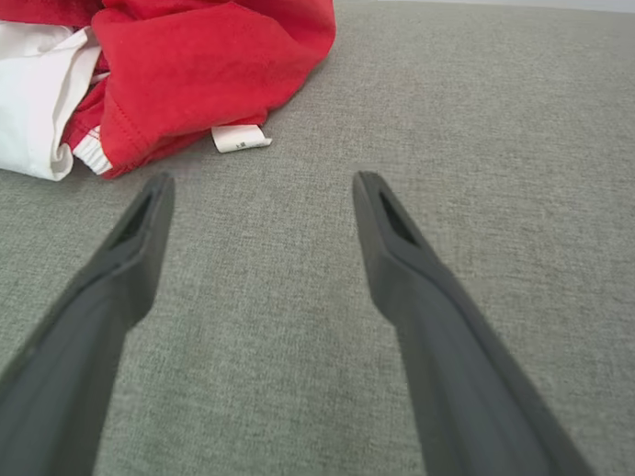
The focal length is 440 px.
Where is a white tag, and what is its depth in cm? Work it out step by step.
Position in the image: (237, 138)
Edges: (214, 140), (262, 133)
Size in the image = √((262 − 214)² + (140 − 133)²) = 49 px
Actual size ≈ 2.5 cm
Distance from the camera = focal length × actual size ÷ size in the image = 440 × 2.5 ÷ 49 = 22.4 cm
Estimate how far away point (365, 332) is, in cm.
16.2
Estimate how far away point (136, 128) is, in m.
0.192
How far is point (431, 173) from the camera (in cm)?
21.0
